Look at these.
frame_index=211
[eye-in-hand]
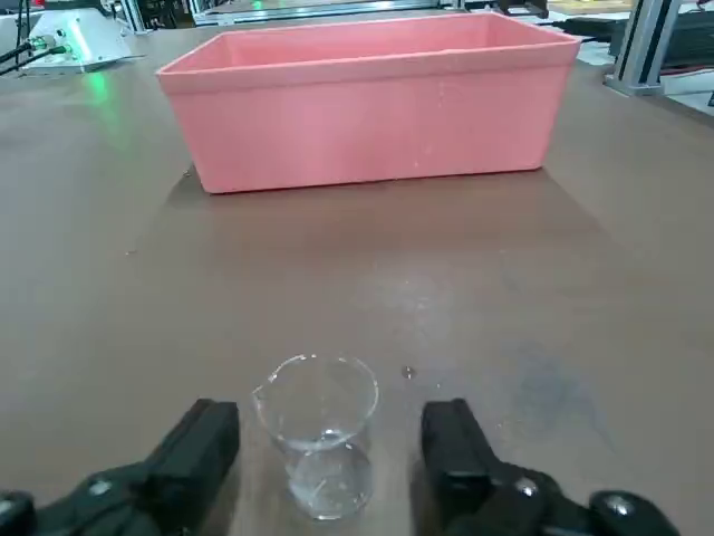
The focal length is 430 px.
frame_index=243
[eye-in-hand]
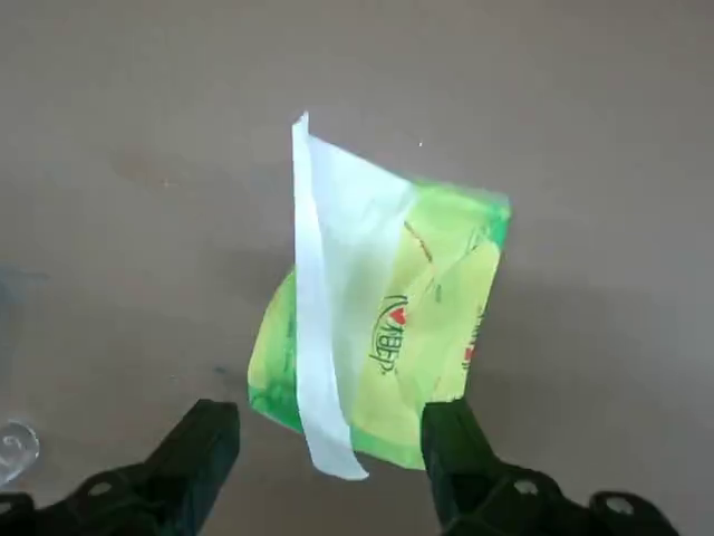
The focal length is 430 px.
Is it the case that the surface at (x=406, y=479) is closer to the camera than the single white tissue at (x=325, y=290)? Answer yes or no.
no
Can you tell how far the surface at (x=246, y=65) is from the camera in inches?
9.6
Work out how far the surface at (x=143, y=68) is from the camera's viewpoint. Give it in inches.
9.8
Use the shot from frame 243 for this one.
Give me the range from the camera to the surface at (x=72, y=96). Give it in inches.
10.0
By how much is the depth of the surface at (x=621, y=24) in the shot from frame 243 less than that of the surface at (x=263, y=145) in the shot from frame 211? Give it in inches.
4.8
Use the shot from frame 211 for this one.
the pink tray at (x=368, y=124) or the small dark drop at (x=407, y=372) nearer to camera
small dark drop
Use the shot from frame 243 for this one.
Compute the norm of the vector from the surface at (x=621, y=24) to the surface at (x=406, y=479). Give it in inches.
11.0
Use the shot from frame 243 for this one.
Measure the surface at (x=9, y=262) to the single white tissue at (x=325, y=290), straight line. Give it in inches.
8.7
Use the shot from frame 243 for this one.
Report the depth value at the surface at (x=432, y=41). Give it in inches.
9.3
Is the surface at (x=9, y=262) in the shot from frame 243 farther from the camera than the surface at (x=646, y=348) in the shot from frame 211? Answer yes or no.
yes
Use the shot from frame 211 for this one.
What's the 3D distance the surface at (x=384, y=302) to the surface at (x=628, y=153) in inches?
12.2
